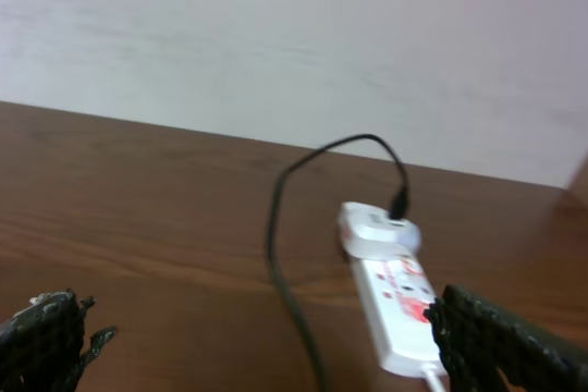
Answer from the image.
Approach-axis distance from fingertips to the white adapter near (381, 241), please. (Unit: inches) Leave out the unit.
8.4

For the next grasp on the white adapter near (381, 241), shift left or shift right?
right

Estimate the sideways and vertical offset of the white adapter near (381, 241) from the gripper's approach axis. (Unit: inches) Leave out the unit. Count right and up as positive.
(4.8, -4.2)

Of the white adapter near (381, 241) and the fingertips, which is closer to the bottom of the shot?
the fingertips

